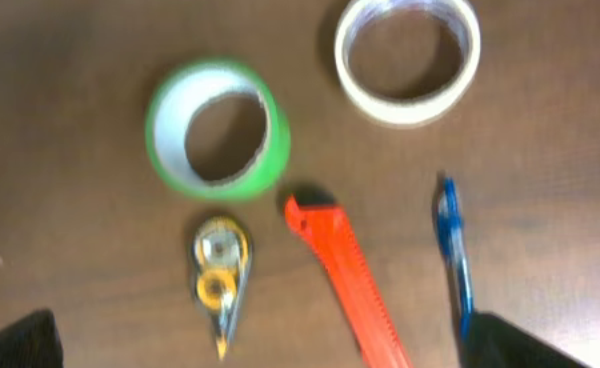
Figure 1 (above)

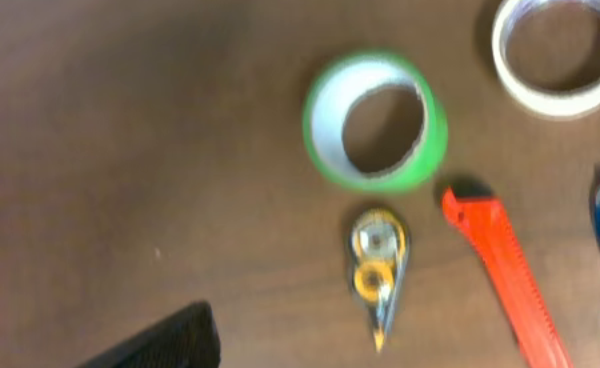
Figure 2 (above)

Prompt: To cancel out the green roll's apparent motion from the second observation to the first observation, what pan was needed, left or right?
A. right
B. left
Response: B

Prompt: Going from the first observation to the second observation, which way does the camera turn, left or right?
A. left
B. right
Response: A

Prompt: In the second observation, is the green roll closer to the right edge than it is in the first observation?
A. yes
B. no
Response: A

